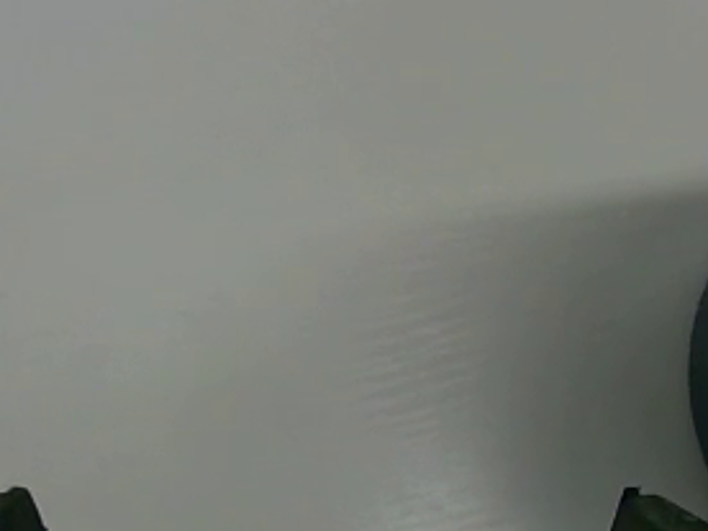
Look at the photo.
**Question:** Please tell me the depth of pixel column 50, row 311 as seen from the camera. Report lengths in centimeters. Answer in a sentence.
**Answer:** Pixel column 50, row 311 sits 30.9 centimeters from the camera.

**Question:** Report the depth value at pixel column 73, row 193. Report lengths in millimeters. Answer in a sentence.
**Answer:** Looking through the camera, pixel column 73, row 193 is about 326 millimeters away.

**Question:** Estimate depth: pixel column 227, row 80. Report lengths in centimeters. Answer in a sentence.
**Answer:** Seen from the camera, pixel column 227, row 80 lies at a depth of 34.4 centimeters.

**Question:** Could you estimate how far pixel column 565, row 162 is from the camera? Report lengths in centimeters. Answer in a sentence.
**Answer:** Looking through the camera, pixel column 565, row 162 is about 33.6 centimeters away.

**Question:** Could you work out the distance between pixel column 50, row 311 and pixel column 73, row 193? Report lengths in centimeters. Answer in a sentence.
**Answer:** Taking depth into account, pixel column 50, row 311 and pixel column 73, row 193 are 4.0 centimeters apart.

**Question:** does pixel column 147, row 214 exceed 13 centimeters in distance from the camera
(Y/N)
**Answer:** Y

